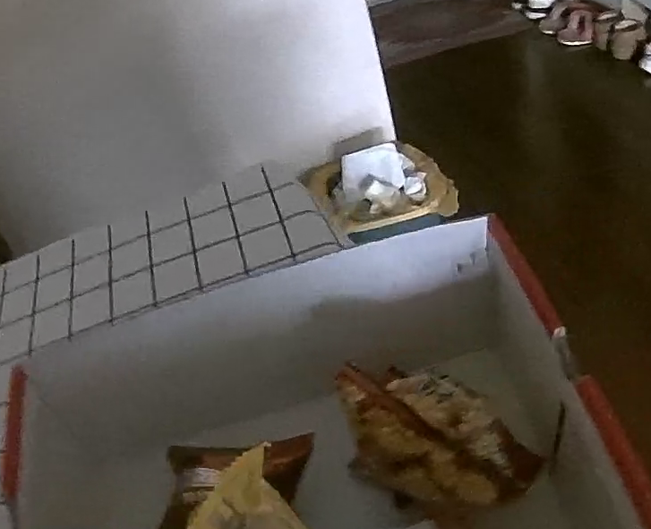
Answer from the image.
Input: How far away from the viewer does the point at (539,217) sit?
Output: 164 centimetres.
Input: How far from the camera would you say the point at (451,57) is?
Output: 234 centimetres.
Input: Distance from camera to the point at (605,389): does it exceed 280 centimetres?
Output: No.
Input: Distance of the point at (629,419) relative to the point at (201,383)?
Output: 107 centimetres.
